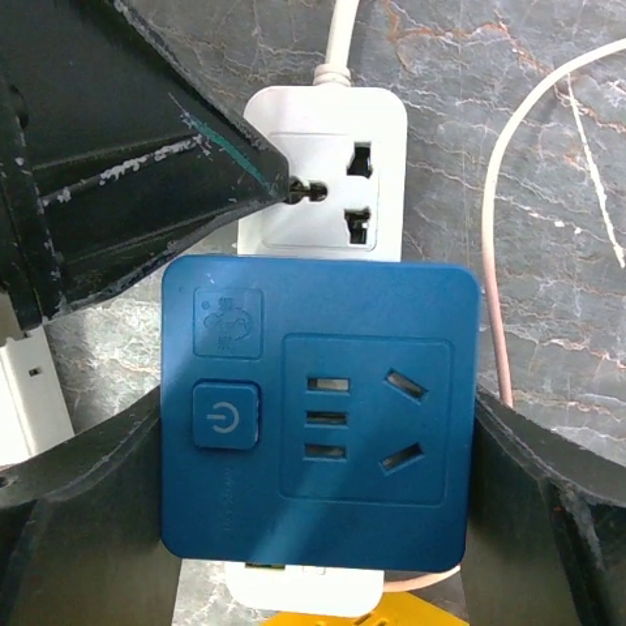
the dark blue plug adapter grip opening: 5.9 cm
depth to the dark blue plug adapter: 10.8 cm
